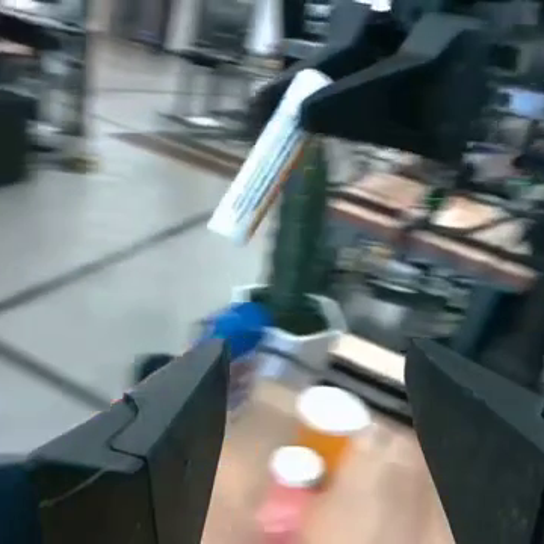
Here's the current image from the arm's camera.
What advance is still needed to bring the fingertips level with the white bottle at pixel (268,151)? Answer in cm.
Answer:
9.3 centimetres
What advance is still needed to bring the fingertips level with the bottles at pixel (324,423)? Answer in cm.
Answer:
18.7 centimetres
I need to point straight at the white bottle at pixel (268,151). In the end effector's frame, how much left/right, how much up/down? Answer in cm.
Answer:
left: 1.6 centimetres, up: 3.6 centimetres
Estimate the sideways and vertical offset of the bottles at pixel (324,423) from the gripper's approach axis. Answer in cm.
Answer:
right: 1.8 centimetres, down: 15.6 centimetres
